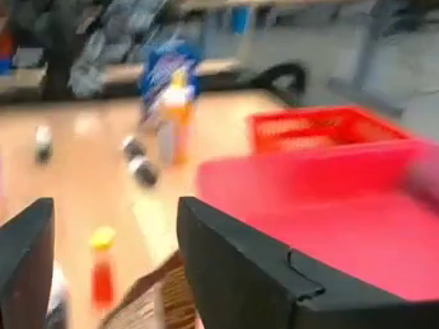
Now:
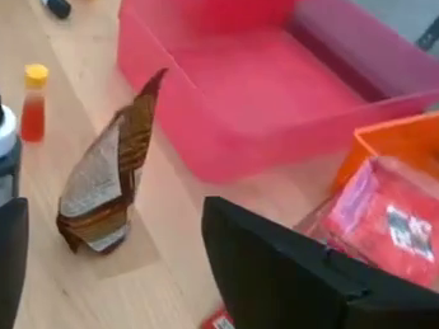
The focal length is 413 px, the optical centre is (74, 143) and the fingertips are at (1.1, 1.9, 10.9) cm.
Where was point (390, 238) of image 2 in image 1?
out of view
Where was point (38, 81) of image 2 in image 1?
[102, 246]
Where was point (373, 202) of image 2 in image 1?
out of view
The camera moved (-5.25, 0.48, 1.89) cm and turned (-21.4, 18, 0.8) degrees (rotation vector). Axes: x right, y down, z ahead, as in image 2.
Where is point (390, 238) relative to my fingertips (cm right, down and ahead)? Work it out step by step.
In image 1: out of view, so can't triangulate
Estimated depth ≈ 16.1 cm
Right of the camera ≈ 12.5 cm
Down from the camera ≈ 3.8 cm
From the fingertips = (right, down, depth) - fingertips = (12.5, 3.8, 16.1) - (1.1, 1.9, 10.9) = (11.4, 1.9, 5.2) cm
Between the fingers? no
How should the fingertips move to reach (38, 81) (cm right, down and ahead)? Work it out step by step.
In image 1: (102, 246)
Lens distortion: small
Without the rotation = (102, 246) rotated by (21.4, -18, -0.8) degrees = (-30, 89)
Shift in x = -30 - 38 = -68 px
Pixels from centre = -30 - 74 = -104 px
Depth = (focal length * move right - pixels from centre * move ahead) / shift = (413 * (-5.25) - (-104) * 1.89) / (-68) = (-2168.25 - (-196.56)) / (-68) = -1971.69 / (-68) = 29.0 cm
Right of the camera = (x - centre x) * depth / focal length = (38 - 74) * 29.0 / 413 = -2.5 cm
Down from the camera = (y - centre y) * depth / focal length = (81 - 143) * 29.0 / 413 = -4.4 cm
From the fingertips = (right, down, depth) - fingertips = (-2.5, -4.4, 29.0) - (1.1, 1.9, 10.9) = (-3.6, -6.3, 18.1) cm
Between the fingers? no
